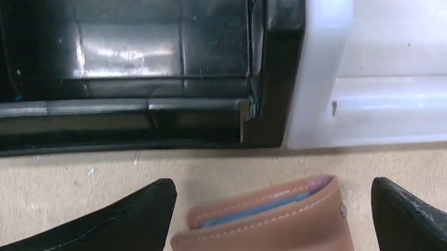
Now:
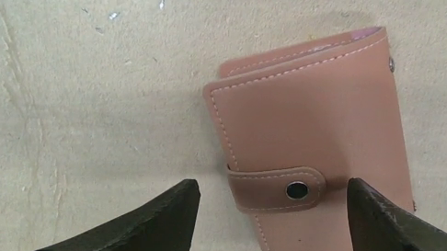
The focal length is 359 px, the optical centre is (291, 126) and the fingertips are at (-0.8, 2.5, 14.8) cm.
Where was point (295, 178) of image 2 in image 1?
out of view
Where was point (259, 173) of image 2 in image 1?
out of view
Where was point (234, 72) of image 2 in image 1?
[201, 218]
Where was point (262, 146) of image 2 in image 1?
out of view
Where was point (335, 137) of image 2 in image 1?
out of view
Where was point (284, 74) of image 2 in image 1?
[250, 227]
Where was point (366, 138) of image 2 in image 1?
out of view
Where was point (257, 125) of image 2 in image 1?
out of view
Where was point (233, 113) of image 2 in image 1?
out of view
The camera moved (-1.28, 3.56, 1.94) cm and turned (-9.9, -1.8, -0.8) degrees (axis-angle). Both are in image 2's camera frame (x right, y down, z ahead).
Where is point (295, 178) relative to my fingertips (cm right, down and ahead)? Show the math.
Same point in image 1: out of view, so can't triangulate
Depth: about 15.0 cm
Right of the camera = (x - centre x) * depth / focal length = (295 - 291) * 15.0 / 359 = 0.2 cm
Down from the camera = (y - centre y) * depth / focal length = (178 - 126) * 15.0 / 359 = 2.2 cm
Offset = (right, down, depth) - fingertips = (0.2, 2.2, 15.0) - (-0.8, 2.5, 14.8) = (1.0, -0.3, 0.2) cm
Between the fingers? yes
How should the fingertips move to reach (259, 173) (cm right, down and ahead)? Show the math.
Same point in image 1: out of view, so can't triangulate
Depth: about 15.0 cm
Right of the camera = (x - centre x) * depth / focal length = (259 - 291) * 15.0 / 359 = -1.3 cm
Down from the camera = (y - centre y) * depth / focal length = (173 - 126) * 15.0 / 359 = 2.0 cm
Offset = (right, down, depth) - fingertips = (-1.3, 2.0, 15.0) - (-0.8, 2.5, 14.8) = (-0.5, -0.5, 0.2) cm
Between the fingers? maybe
